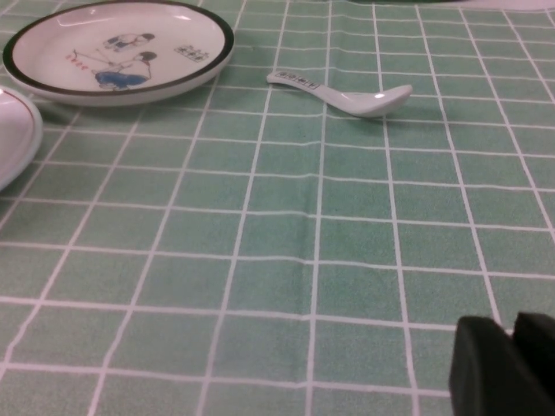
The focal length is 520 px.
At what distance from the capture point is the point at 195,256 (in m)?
0.308

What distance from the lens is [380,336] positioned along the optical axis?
264 millimetres

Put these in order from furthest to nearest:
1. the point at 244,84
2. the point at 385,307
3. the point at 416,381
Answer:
the point at 244,84
the point at 385,307
the point at 416,381

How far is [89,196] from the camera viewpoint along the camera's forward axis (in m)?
0.348

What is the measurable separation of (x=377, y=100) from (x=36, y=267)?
25.8cm

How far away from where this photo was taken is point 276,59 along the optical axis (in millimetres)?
489

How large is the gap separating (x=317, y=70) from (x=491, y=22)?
0.714 ft

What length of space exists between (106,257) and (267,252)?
9.2cm

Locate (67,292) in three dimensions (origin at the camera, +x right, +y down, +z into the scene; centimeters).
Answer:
(-11.2, 4.5, 29.0)

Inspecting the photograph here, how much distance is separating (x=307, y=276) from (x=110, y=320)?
0.106 m

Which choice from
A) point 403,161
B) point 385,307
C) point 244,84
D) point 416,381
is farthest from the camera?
point 244,84

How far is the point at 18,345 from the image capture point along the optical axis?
26.5 centimetres

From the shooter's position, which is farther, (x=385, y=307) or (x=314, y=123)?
(x=314, y=123)

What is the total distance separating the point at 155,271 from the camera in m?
0.300

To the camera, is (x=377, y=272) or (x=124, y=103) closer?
(x=377, y=272)

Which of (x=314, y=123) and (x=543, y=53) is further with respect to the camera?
(x=543, y=53)

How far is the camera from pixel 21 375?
0.253 meters

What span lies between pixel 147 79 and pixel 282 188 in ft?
0.577

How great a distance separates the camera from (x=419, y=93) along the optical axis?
1.452ft

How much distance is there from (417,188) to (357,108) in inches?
3.64

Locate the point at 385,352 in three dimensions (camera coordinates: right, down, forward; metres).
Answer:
(0.053, 0.072, 0.256)

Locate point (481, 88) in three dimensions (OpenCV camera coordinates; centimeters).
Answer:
(17.8, -10.4, 44.9)

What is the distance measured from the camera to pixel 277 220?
1.081 ft
